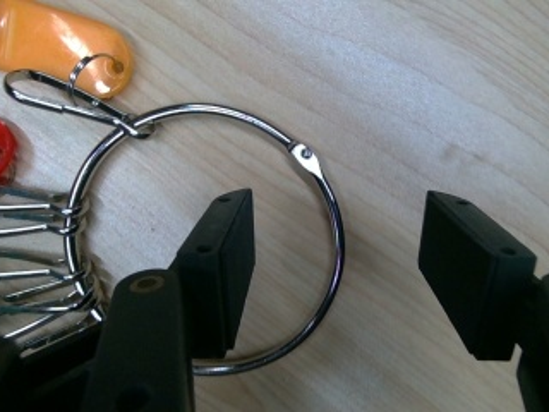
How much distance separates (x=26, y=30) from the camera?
112 mm

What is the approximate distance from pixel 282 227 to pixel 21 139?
3.34 inches

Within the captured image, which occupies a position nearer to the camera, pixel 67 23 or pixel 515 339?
pixel 515 339

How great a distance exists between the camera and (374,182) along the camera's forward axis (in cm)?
12.4

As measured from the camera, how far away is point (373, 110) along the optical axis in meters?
0.122

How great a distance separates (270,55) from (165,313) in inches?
3.51

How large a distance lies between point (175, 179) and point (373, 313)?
8.1 cm

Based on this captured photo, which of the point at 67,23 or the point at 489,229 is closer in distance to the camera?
the point at 489,229

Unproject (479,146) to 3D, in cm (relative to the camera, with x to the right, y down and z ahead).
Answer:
(7.1, -2.1, 12.3)

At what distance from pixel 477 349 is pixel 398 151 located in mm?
69

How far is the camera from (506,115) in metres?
0.122

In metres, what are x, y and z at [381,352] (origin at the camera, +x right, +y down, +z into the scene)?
(0.038, 0.052, 0.130)

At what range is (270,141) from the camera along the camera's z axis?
122mm

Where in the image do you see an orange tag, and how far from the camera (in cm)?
(48, 43), 11.2 cm

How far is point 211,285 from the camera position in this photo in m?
0.068

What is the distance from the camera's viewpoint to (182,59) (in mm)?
119

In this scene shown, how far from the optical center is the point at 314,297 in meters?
0.128

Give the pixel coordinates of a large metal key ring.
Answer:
(203,107)
